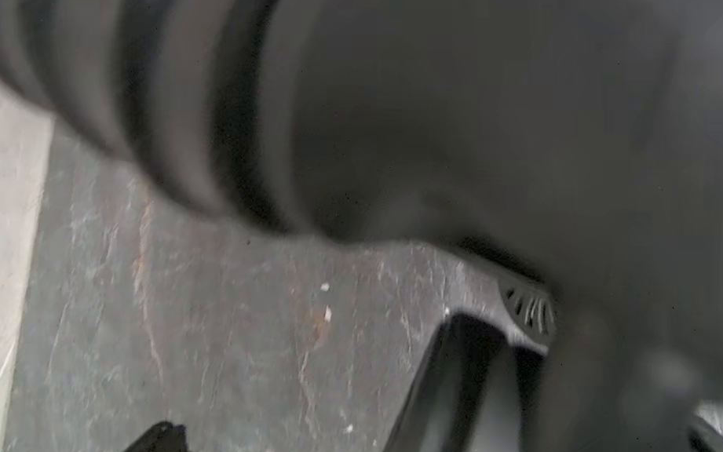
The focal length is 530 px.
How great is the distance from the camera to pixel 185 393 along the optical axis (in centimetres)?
36.9

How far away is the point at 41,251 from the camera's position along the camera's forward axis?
444mm

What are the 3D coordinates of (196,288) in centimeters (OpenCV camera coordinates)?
(-10.4, 3.5, 36.2)

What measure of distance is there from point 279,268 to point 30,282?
0.794 feet

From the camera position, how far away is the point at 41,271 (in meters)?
0.44

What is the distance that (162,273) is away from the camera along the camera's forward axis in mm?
377

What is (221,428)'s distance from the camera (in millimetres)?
355

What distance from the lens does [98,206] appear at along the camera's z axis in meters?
0.41

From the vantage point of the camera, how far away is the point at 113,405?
0.40m

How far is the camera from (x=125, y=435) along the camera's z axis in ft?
1.31

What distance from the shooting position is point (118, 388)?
0.40 meters

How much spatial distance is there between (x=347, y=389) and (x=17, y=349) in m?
0.30

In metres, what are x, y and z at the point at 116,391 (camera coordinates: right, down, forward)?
(-0.166, 0.104, 0.403)

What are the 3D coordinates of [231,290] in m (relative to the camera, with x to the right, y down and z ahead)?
(-0.079, 0.035, 0.348)
